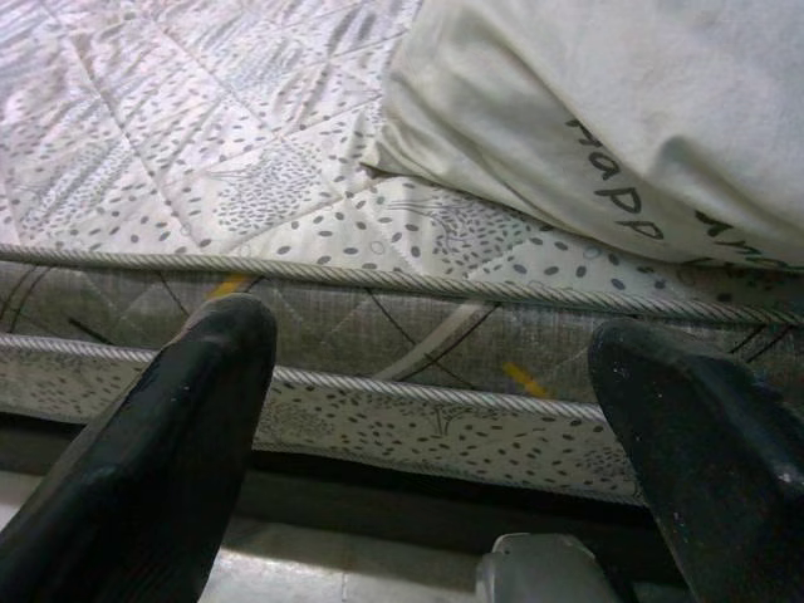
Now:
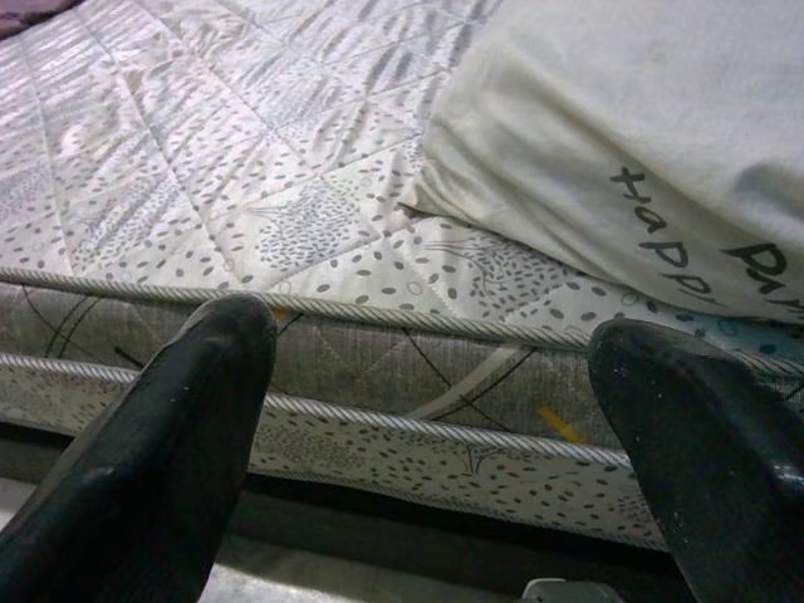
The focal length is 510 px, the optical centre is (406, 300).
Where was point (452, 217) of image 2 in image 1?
[415, 176]
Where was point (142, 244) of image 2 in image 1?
[94, 211]
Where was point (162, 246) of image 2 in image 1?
[116, 213]
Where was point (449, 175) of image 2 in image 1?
[410, 132]
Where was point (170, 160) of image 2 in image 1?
[122, 125]
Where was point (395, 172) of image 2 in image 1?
[357, 133]
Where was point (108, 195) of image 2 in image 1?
[57, 162]
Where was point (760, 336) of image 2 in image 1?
[716, 283]
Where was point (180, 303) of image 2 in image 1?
[136, 270]
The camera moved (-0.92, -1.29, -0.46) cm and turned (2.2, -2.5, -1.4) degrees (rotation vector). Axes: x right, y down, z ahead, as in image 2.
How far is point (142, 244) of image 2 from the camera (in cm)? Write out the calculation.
Same point in image 1: (94, 211)
Lens distortion: small
Without the rotation = (94, 211) rotated by (-2.2, 2.5, 1.4) degrees = (128, 226)
Parallax in y = 226 - 244 = -18 px
Pixels from centre = 226 - 300 = -74 px
Depth = (focal length · move down - pixels from centre · move ahead) / parallax = (510 · (-1.29) - (-74) · (-0.46)) / (-18) = (-657.9 - 34.04) / (-18) = -691.94 / (-18) = 38.4 cm
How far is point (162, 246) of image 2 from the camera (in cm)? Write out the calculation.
Same point in image 1: (116, 213)
Lens distortion: small
Without the rotation = (116, 213) rotated by (-2.2, 2.5, 1.4) degrees = (148, 228)
Parallax in y = 228 - 246 = -18 px
Pixels from centre = 228 - 300 = -72 px
Depth = (focal length · move down - pixels from centre · move ahead) / parallax = (510 · (-1.29) - (-72) · (-0.46)) / (-18) = (-657.9 - 33.12) / (-18) = -691.02 / (-18) = 38.4 cm
